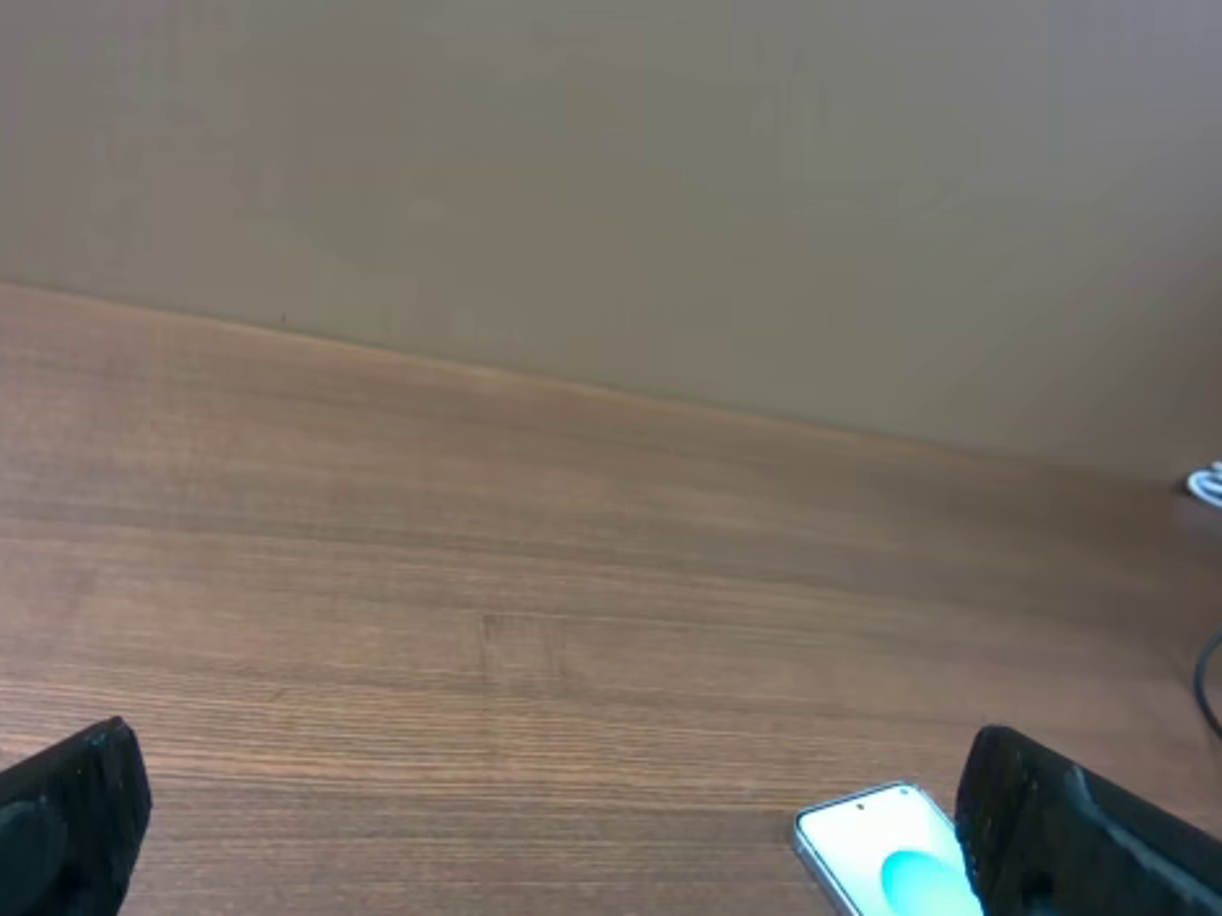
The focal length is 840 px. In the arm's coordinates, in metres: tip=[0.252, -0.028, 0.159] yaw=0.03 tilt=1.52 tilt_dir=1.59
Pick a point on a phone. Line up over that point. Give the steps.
Phone: at (901, 865)
Spot straight below the gripper: below the picture
Offset right in the picture ≈ 0.176 m
Offset up in the picture ≈ 0.138 m
Picture right, in the arm's axes = (cos(yaw), sin(yaw)) = (cos(0.03), sin(0.03)) = (1.000, 0.030)
Picture up, in the arm's axes = (-sin(yaw), cos(yaw)) = (-0.030, 1.000)
Move = offset right · picture right + offset up · picture up = 0.176 · (1.000, 0.030) + 0.138 · (-0.030, 1.000) = (0.172, 0.143) m
Goal = tip + move = (0.252, -0.028) + (0.172, 0.143) = (0.424, 0.115) m
Length of the move = √(0.172² + 0.143²) = 0.224 m
Lined up to begin with (within 0.02 m)? 0.224 ≥ 0.02, so no
